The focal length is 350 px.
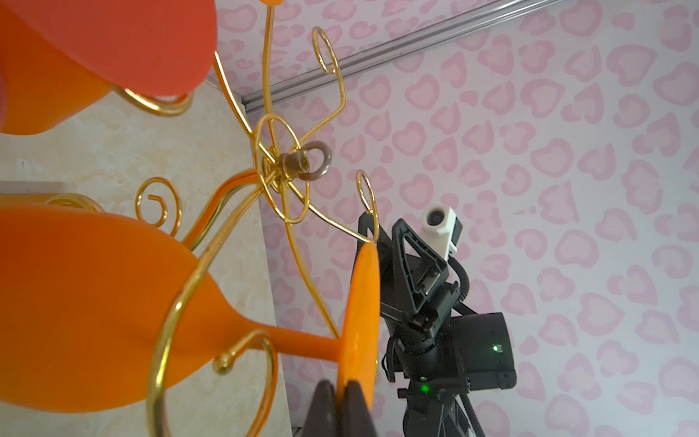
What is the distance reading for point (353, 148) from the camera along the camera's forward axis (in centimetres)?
79.2

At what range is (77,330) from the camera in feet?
0.33

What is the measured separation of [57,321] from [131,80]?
0.07 meters

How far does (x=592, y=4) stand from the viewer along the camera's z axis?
66.3 cm

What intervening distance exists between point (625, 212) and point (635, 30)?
0.32 meters

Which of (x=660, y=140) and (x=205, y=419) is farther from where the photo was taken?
(x=660, y=140)

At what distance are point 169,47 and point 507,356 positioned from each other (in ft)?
1.31

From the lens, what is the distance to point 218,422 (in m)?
0.54

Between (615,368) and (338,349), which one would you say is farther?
(615,368)

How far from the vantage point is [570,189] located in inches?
26.76

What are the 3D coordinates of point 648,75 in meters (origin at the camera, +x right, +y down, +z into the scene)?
(0.546, -0.246, 0.644)

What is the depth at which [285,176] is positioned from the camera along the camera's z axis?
0.18 m

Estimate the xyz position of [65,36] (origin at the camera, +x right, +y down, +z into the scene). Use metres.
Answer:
(-0.054, -0.032, 0.062)

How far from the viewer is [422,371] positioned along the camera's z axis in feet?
1.32

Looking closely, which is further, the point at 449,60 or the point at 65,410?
the point at 449,60

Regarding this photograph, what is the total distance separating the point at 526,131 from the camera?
2.290 ft

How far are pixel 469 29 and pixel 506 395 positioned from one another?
689mm

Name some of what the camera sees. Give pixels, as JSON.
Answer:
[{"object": "orange wine glass", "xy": [42, 302]}]
